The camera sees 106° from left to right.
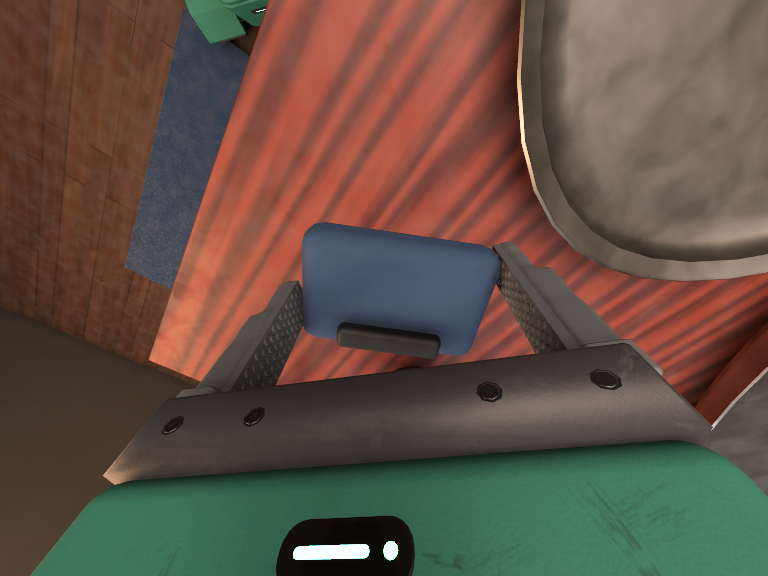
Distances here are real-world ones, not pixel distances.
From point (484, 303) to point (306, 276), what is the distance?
8.2 centimetres

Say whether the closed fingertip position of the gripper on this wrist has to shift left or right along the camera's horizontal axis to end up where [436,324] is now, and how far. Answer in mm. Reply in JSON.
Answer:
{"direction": "right", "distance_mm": 20}

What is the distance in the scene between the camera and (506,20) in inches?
8.85

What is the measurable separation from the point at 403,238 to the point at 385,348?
2.06 inches

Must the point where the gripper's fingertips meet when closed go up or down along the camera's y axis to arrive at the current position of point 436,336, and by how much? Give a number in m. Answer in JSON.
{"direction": "down", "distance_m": 0.028}

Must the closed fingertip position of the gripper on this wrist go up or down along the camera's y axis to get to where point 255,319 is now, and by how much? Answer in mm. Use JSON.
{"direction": "down", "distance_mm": 18}

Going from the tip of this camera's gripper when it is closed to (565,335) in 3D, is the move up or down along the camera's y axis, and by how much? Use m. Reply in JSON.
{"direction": "down", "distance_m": 0.018}

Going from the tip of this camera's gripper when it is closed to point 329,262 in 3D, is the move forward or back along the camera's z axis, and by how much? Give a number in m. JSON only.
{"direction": "back", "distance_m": 0.028}

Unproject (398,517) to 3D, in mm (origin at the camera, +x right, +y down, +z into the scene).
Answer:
(2, 33, 41)

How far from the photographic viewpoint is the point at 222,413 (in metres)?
0.067

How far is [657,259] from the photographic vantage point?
0.281 metres

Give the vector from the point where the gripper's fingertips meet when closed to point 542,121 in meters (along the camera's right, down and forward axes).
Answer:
(0.130, -0.137, 0.093)

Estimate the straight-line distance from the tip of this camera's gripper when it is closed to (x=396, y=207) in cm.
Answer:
16.8

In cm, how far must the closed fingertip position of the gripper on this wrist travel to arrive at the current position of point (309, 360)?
30.6

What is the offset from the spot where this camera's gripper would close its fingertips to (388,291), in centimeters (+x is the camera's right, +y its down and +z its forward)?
(-0.3, 0.6, -2.2)

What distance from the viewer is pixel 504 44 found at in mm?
232

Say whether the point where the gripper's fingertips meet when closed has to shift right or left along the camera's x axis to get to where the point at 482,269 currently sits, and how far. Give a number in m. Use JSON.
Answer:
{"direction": "right", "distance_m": 0.037}

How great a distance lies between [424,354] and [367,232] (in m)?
0.063

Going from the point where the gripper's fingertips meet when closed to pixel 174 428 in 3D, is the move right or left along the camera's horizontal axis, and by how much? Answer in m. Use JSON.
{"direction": "left", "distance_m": 0.053}

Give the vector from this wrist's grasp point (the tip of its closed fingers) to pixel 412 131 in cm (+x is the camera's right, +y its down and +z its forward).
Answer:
(2.1, -13.9, 11.3)
